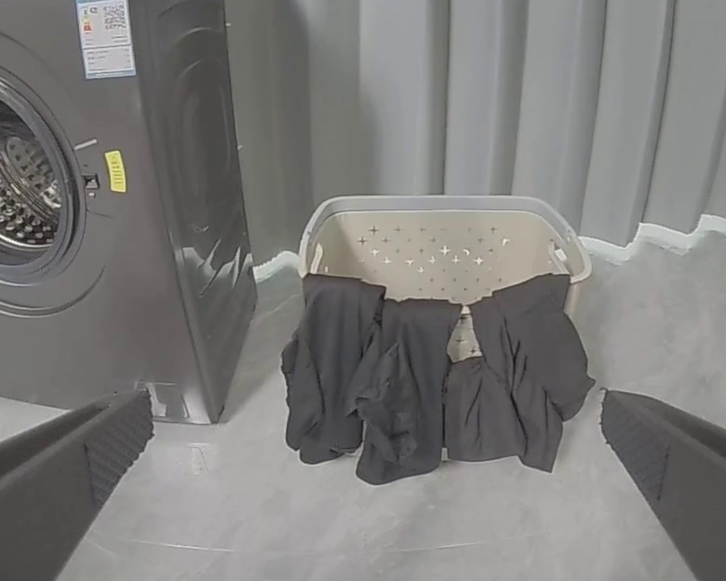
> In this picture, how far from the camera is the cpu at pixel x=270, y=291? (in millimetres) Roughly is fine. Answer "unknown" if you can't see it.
unknown
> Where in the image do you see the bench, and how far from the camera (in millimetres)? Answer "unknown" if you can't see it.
unknown
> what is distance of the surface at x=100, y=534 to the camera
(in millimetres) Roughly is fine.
667 millimeters
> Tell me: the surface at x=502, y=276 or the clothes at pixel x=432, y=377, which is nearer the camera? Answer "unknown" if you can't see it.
The clothes at pixel x=432, y=377
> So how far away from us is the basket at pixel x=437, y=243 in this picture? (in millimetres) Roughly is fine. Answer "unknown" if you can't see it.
825 millimeters
